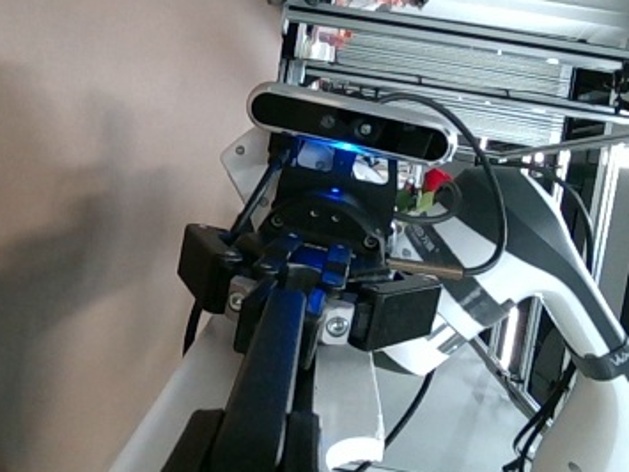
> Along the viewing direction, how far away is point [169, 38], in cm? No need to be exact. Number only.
58
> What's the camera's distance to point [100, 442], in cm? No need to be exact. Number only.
58
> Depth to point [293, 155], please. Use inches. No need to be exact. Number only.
15
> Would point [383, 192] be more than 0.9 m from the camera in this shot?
No
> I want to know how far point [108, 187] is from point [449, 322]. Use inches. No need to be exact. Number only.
11
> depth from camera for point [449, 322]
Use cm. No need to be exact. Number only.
56
